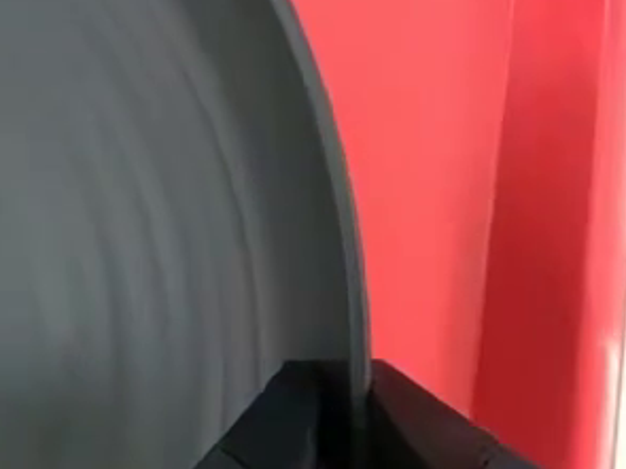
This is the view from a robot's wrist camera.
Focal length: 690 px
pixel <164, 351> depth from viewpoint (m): 0.120
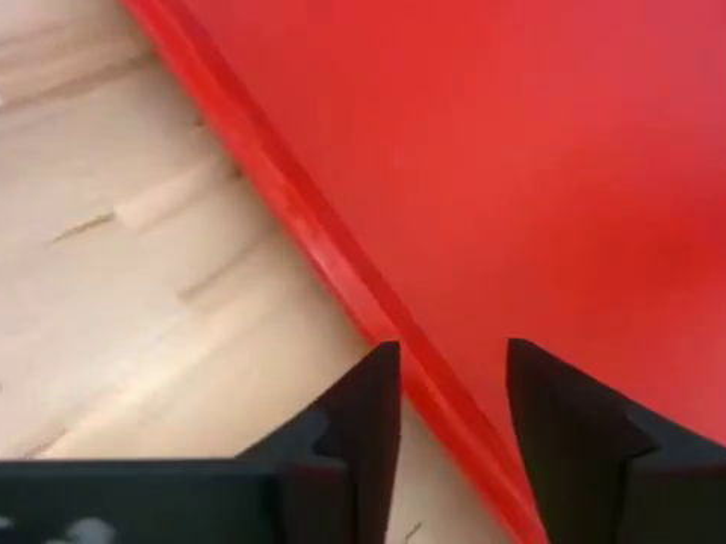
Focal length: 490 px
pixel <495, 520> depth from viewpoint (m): 0.150
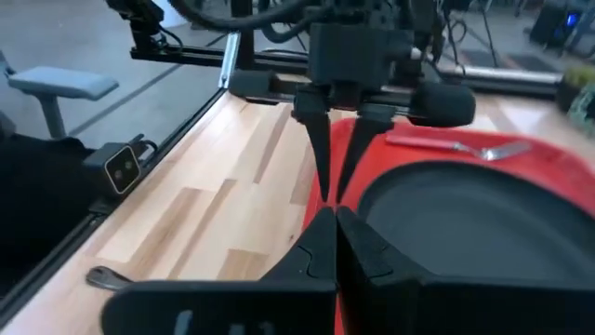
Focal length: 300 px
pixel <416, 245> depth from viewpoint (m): 0.288
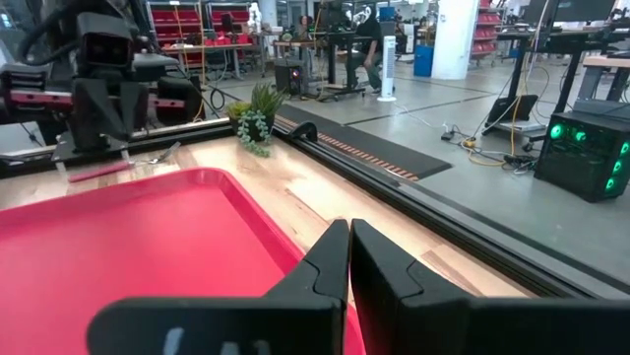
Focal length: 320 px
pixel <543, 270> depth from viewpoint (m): 0.315
